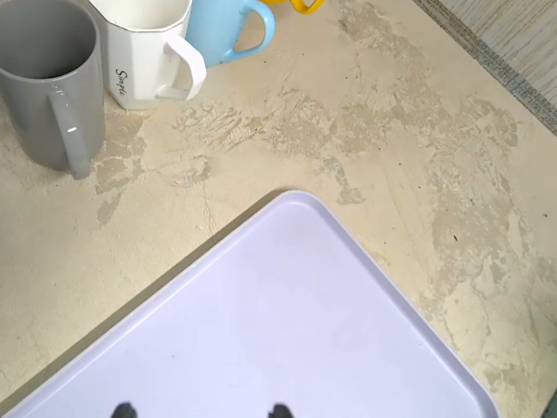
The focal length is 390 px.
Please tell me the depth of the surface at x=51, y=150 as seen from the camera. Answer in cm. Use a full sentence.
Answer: The distance from the camera to the surface at x=51, y=150 is 30.2 cm.
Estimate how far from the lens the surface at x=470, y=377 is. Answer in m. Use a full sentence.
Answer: Seen from the camera, the surface at x=470, y=377 lies at a depth of 0.378 m.
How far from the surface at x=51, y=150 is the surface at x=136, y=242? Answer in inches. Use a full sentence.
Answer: The distance separating the surface at x=136, y=242 and the surface at x=51, y=150 is roughly 4.0 in.
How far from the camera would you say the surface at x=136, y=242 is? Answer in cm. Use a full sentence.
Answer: Looking through the camera, the surface at x=136, y=242 is about 33.2 cm away.
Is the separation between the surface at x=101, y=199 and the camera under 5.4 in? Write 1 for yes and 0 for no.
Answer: 0
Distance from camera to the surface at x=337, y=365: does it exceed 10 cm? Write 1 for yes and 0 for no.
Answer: 1
